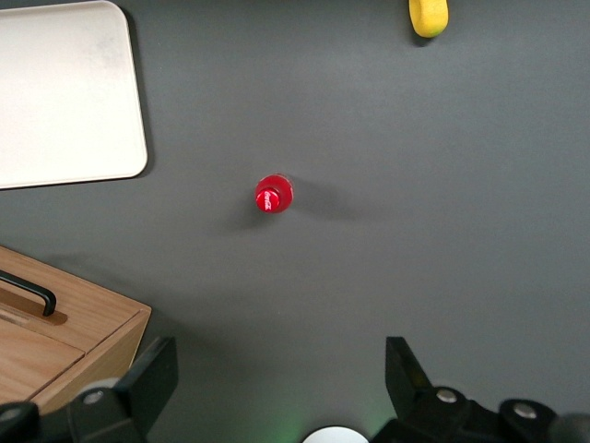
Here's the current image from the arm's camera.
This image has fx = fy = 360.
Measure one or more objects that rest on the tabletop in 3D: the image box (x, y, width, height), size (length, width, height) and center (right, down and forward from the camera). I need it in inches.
- red bottle: [254, 174, 39, 39]; [1.7, 1.7, 7.3]; [-1.0, -1.8, 19.8] in

